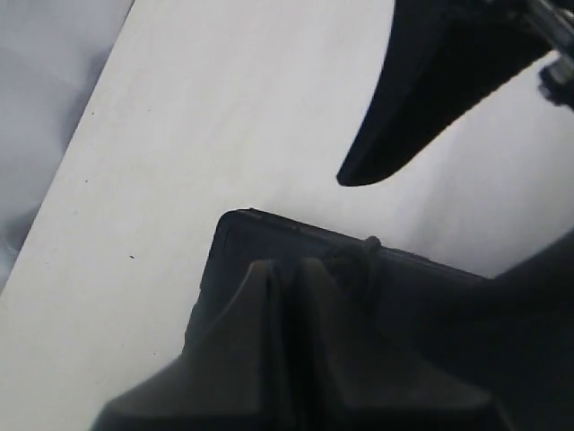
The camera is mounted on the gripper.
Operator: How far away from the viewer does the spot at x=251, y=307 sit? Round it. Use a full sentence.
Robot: In camera coordinates, the spot at x=251, y=307 has a depth of 9 cm.
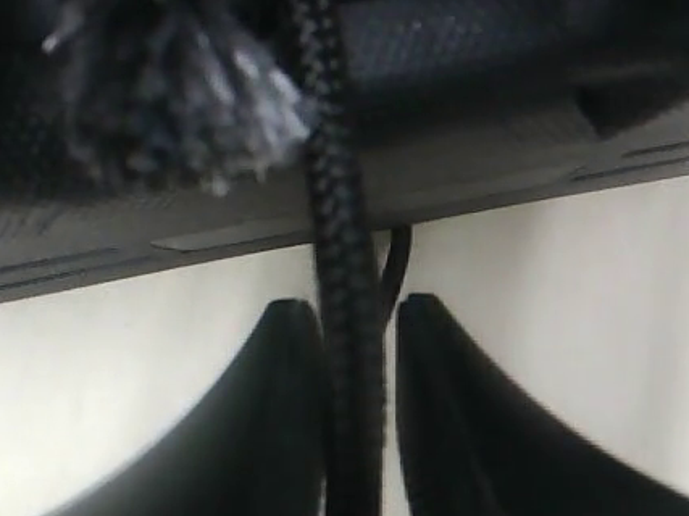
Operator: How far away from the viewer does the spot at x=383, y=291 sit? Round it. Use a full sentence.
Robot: In camera coordinates, the spot at x=383, y=291 has a depth of 27 cm.
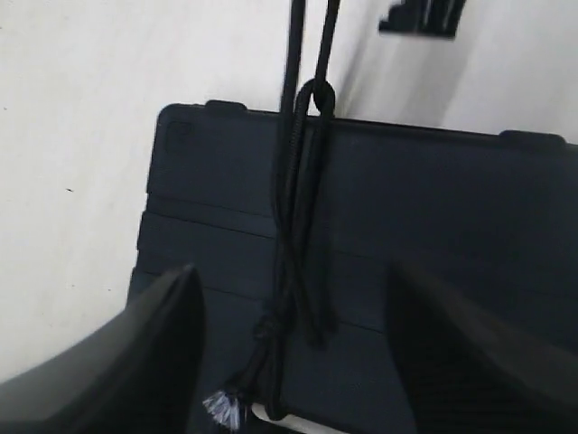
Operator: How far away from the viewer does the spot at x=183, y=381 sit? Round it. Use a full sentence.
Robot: In camera coordinates, the spot at x=183, y=381 has a depth of 11 cm.
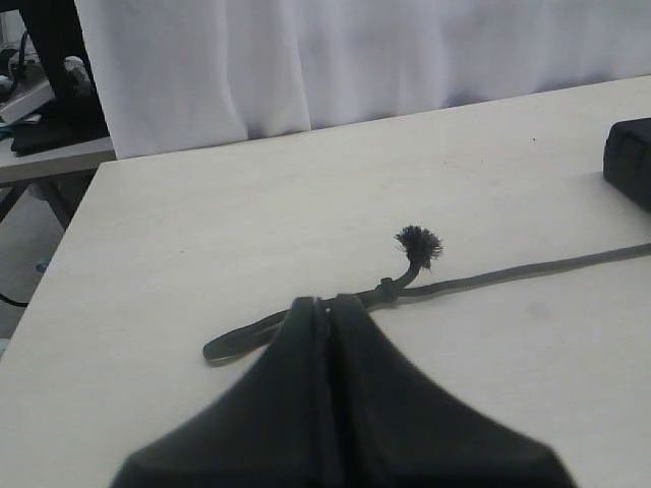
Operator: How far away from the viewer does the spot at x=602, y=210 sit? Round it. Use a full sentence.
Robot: In camera coordinates, the spot at x=602, y=210 has a depth of 46 cm.
